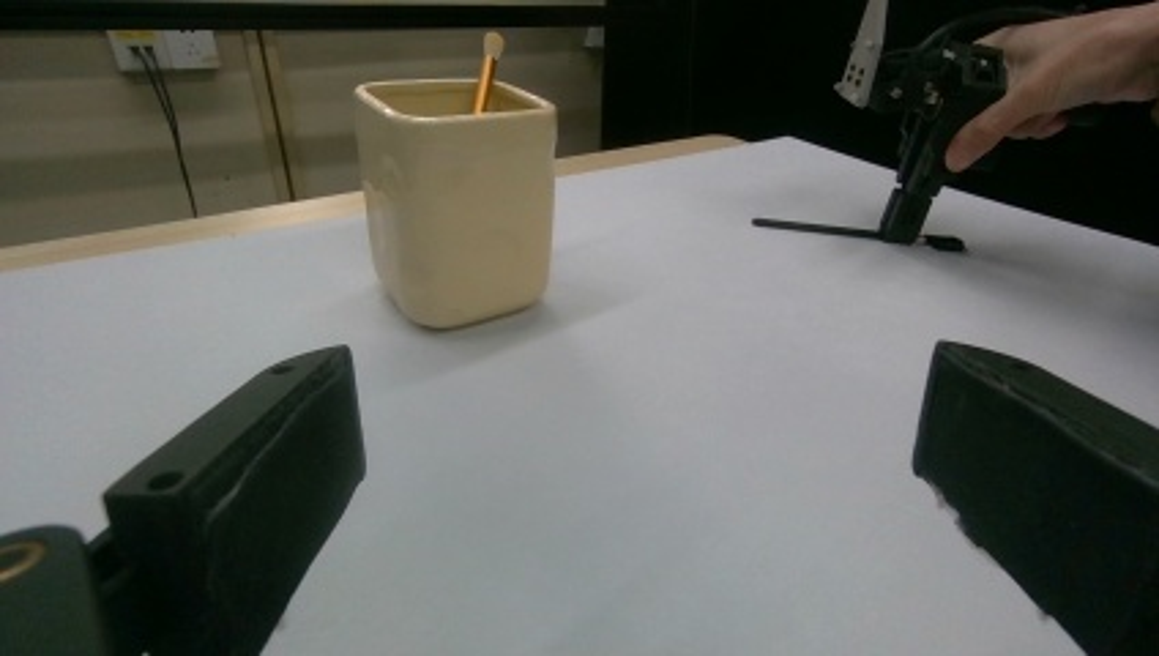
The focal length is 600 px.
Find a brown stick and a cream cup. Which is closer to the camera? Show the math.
Brown stick: at (487, 72), depth ≈ 31.9 cm
Cream cup: at (455, 198), depth ≈ 26.8 cm
Comparison: 26.8 < 31.9
Closer to the camera: cream cup
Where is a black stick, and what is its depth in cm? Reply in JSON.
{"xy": [821, 230], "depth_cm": 46.2}
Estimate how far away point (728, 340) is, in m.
0.323
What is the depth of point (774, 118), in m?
1.302
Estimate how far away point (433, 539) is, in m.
0.203
